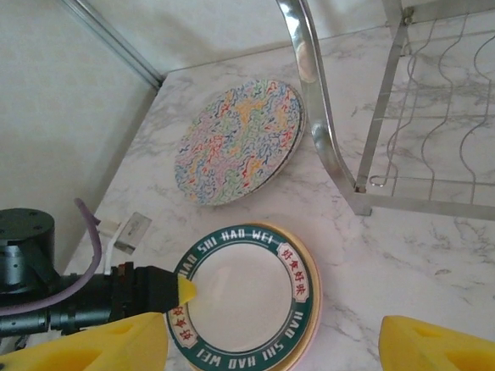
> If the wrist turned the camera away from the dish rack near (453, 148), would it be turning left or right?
left
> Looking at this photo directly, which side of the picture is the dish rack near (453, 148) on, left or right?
right
